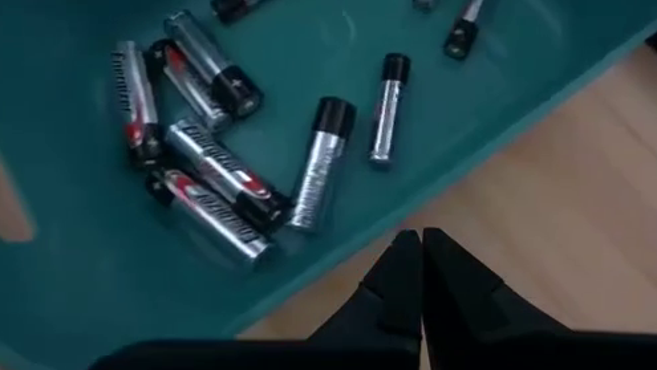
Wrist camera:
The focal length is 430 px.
is the spot at pixel <495, 44> closer than 280 mm to the camera Yes.
Tell me how far it is between the spot at pixel <336, 27> and the spot at pixel <69, 15>. The Euclidean distance from the spot at pixel <336, 27> to the spot at pixel <69, 15> measures 103 mm.
What's the depth of the spot at pixel <280, 281> in this frame? The spot at pixel <280, 281> sits 158 mm from the camera.
Please tell me the depth of the spot at pixel <69, 15> as seen from the camera. From the viewpoint of this photo, the spot at pixel <69, 15> is 173 mm away.
Does the camera see the spot at pixel <370, 312> at a greater distance than the spot at pixel <110, 28>? No.
